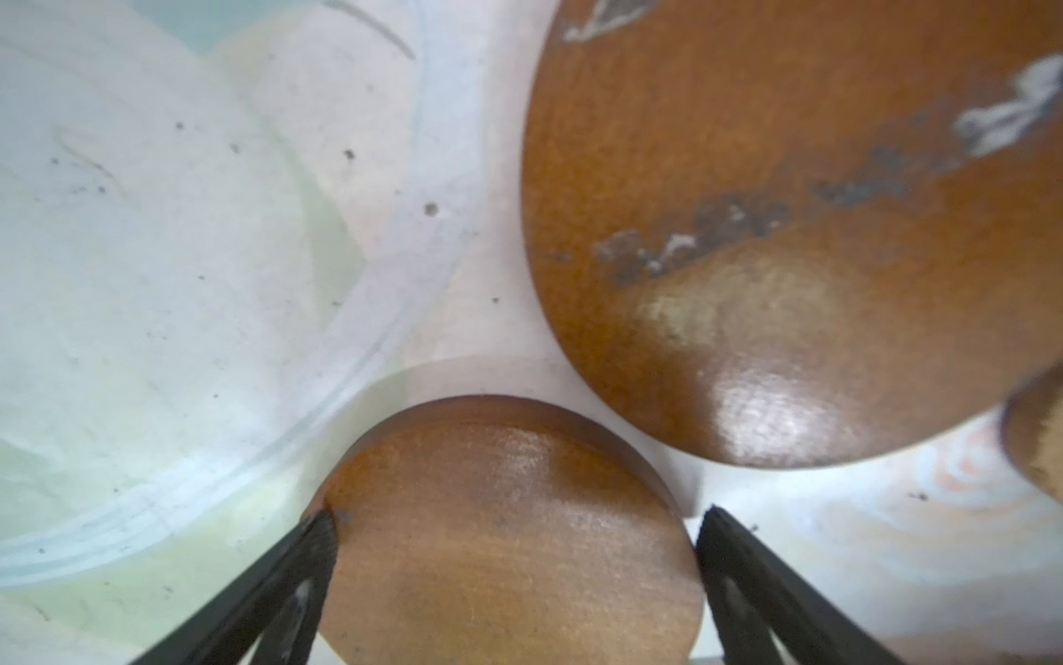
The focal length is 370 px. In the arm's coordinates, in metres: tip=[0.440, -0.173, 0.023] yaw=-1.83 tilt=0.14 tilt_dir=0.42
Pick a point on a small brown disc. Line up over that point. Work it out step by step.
Small brown disc: pixel (511, 552)
Going straight down, the gripper lands at: (520, 532)
Offset right in the image ≈ -0.002 m
Offset up in the image ≈ -0.001 m
Image right, in the arm's axes = (cos(yaw), sin(yaw)) = (cos(-1.83), sin(-1.83)) = (-0.256, -0.967)
Image up, in the arm's axes = (-sin(yaw), cos(yaw)) = (0.967, -0.256)
Move = offset right × image right + offset up × image up = -0.002 × (-0.256, -0.967) + (-0.001) × (0.967, -0.256) = (0.000, 0.002) m
New position = tip + move = (0.440, -0.173) + (0.000, 0.002) = (0.440, -0.171) m
Distance to move = √(0.000² + 0.002²) = 0.002 m
Lined up to begin with (within 0.02 m)? 0.002 < 0.02, so yes
